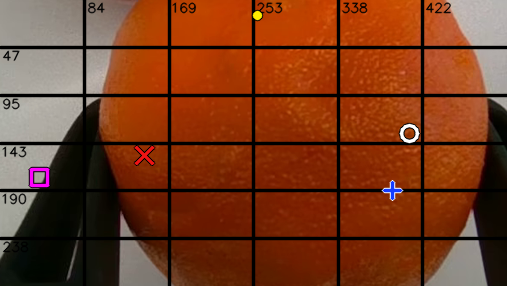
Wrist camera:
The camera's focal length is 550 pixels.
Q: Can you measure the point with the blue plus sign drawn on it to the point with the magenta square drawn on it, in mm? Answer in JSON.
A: {"estimate_mm": 115}
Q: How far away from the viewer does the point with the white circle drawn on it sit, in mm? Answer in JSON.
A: {"estimate_mm": 81}
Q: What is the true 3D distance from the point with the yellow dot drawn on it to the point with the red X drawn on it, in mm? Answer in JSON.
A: {"estimate_mm": 28}
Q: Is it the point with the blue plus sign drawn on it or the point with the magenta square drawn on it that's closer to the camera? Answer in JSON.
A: {"estimate": "point with the blue plus sign drawn on it"}
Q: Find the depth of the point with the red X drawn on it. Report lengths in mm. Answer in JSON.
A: {"estimate_mm": 87}
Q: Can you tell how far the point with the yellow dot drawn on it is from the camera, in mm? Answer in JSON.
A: {"estimate_mm": 82}
